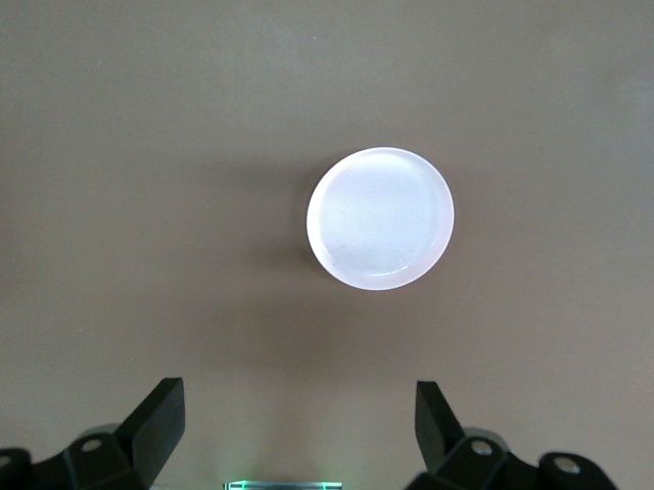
i need the depth for the point at (418, 311)
Measure in m.
Close to 0.560 meters.
I want the one farther from the camera, the point at (212, 189) or the point at (224, 393).
I think the point at (224, 393).
Quick one: depth of the point at (258, 159) in m?
That's 0.483 meters.
How far into the scene is the point at (356, 233), counting from the camera in m?
Depth: 0.517 meters.
